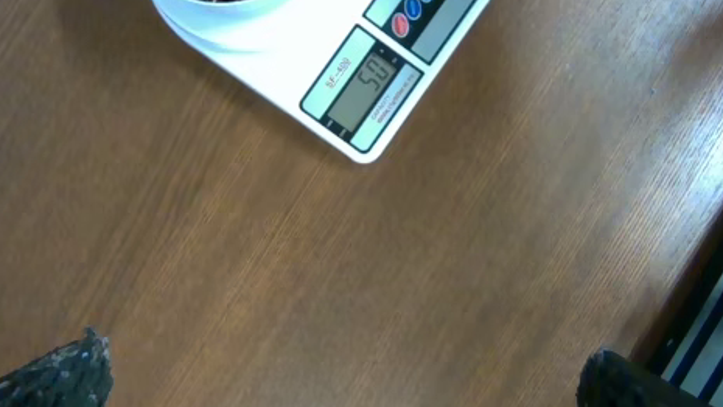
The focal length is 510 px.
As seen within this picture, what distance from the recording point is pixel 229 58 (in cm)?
32.9

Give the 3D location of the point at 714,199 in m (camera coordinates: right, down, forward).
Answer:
(0.240, -0.003, 0.345)

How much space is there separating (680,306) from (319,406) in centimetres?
25.3

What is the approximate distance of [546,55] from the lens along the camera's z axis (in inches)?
13.77

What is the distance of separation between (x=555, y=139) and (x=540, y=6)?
0.307 feet

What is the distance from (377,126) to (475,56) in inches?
3.43

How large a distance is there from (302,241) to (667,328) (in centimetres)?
25.4

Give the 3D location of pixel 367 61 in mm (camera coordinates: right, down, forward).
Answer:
(4, -94, 332)

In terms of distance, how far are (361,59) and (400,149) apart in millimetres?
66

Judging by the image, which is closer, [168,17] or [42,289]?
[168,17]

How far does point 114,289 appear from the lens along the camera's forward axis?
0.35 metres

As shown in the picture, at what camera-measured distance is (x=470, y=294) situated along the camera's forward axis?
0.34m

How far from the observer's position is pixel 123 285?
34.9 cm

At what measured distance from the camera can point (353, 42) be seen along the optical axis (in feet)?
1.08

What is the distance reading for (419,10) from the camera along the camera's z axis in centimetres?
33.4

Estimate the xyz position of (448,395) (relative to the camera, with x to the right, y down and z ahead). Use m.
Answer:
(0.059, 0.130, 0.344)

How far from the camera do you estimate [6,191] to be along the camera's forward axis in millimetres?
353

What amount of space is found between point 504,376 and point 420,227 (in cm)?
11.5

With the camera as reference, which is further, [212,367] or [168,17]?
[212,367]

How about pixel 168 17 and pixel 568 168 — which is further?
pixel 568 168

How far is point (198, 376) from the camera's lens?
0.35 m
